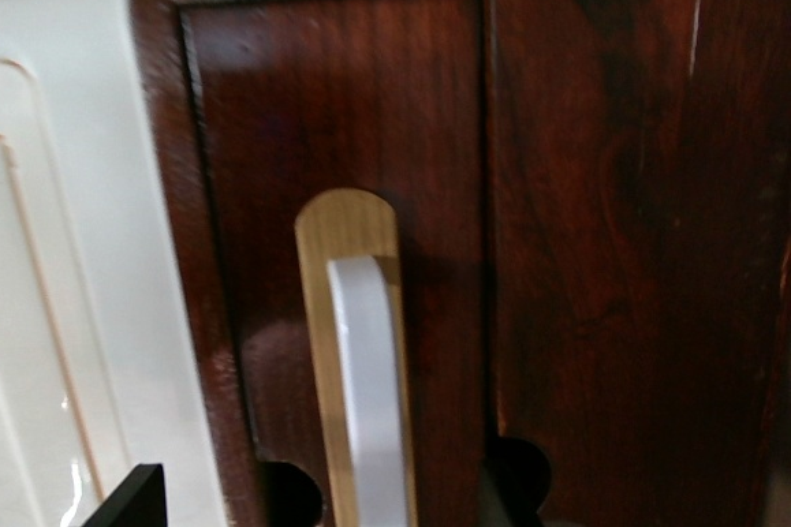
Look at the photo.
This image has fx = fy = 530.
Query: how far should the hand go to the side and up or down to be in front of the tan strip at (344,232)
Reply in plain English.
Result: Needs 1 centimetre right and 7 centimetres up to point at the tan strip at (344,232).
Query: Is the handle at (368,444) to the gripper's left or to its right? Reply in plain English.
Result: The handle at (368,444)? right.
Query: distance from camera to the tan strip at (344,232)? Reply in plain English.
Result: It's about 15 centimetres away.
